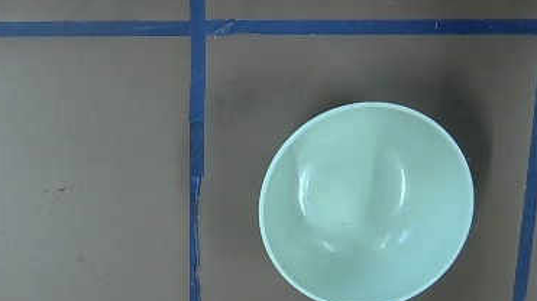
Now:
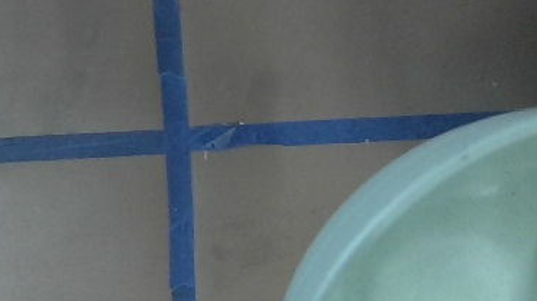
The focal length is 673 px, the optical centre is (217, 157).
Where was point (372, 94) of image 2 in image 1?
[316, 5]
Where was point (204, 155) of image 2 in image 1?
[214, 38]
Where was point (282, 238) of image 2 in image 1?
[259, 93]
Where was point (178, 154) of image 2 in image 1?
[198, 36]
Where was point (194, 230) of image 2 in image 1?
[205, 85]
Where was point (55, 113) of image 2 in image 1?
[126, 7]
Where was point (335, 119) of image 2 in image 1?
[293, 19]
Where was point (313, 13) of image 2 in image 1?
out of view
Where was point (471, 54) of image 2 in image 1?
out of view
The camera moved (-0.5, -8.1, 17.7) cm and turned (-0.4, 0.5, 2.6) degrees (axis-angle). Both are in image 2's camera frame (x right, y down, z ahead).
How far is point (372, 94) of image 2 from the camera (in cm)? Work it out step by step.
In image 1: (316, 5)
Lens distortion: small
Corrected for the turn = (316, 5) rotated by (0.4, -0.5, -2.6) degrees = (303, -4)
Shift in y = -4 - 94 = -98 px
Pixels from centre = -4 - 157 = -161 px
Depth = (focal length × move down - pixels from centre × move ahead) / shift = (673 × (-8.1) - (-161) × 17.7) / (-98) = (-5451.3 - (-2849.7)) / (-98) = -2601.6 / (-98) = 26.5 cm
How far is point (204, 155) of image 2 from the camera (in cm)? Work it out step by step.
In image 1: (214, 38)
Lens distortion: small
Corrected for the turn = (214, 38) rotated by (0.4, -0.5, -2.6) degrees = (203, 34)
Shift in y = 34 - 155 = -121 px
Pixels from centre = 34 - 157 = -123 px
Depth = (focal length × move down - pixels from centre × move ahead) / shift = (673 × (-8.1) - (-123) × 17.7) / (-121) = (-5451.3 - (-2177.1)) / (-121) = -3274.2 / (-121) = 27.1 cm
